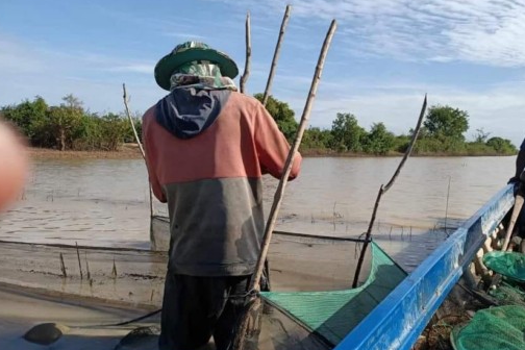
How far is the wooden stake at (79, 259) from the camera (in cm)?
500.2
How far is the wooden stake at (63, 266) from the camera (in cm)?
500.8
